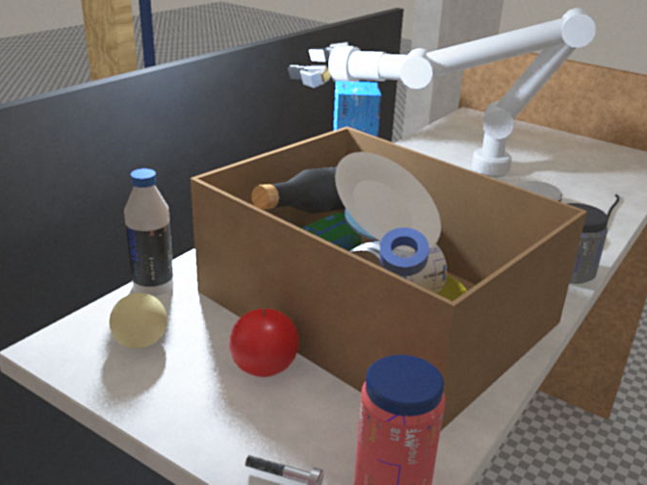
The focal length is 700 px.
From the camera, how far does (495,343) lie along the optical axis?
77.8 cm

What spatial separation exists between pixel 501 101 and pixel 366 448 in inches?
35.16

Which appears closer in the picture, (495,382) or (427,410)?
(427,410)

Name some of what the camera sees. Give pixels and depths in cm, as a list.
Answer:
- ball (138, 320): 82.1 cm
- bottle (148, 236): 91.5 cm
- jar (400, 422): 58.4 cm

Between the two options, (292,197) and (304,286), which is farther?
(292,197)

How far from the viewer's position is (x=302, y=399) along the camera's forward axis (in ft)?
2.584

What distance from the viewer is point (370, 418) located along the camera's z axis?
60.0 cm

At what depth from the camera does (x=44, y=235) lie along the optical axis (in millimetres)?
1099

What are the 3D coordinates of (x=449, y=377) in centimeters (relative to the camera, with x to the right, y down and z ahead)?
(13.0, 14.0, 71.3)

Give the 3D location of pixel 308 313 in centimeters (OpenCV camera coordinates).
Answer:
(-1.7, 8.3, 81.8)

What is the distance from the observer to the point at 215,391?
0.796 meters

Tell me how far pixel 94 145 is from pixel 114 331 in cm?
40.6

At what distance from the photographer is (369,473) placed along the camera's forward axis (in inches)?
24.70

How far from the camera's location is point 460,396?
757 millimetres

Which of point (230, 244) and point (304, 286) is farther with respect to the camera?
point (230, 244)

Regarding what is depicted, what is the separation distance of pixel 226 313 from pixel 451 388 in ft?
1.105

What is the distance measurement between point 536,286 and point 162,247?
1.582ft

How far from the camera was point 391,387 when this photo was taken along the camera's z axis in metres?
0.595
